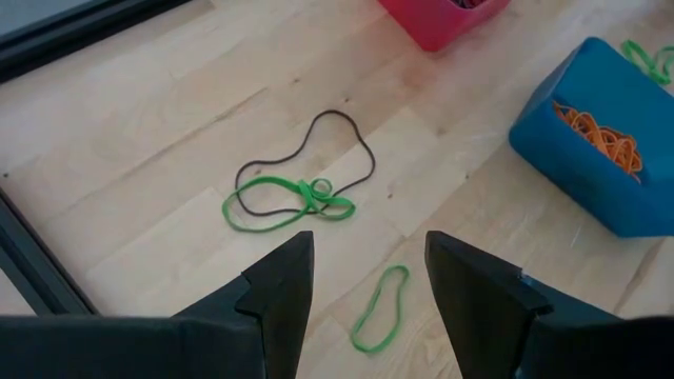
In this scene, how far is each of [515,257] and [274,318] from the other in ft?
1.025

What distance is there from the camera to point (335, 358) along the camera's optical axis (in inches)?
10.15

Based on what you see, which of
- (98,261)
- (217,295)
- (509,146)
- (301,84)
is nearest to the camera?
(217,295)

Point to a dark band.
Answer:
(353, 133)

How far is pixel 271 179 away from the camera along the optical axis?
0.287 meters

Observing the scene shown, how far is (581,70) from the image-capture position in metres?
0.364

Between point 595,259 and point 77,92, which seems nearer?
point 77,92

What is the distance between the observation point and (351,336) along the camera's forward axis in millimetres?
265

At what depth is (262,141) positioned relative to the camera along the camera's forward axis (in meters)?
0.296

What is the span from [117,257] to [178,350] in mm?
256

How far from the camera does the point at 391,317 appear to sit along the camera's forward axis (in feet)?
0.907

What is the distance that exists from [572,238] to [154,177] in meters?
0.391

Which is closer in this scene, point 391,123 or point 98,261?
point 98,261

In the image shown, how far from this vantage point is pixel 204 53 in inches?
12.10

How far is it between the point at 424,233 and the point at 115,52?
0.311 meters

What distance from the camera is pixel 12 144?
25.1cm

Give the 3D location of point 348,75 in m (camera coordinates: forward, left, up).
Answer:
(0.336, -0.008, 0.116)

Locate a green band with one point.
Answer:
[284,200]

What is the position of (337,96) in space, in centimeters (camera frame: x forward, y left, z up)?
(32.6, 0.2, 9.2)
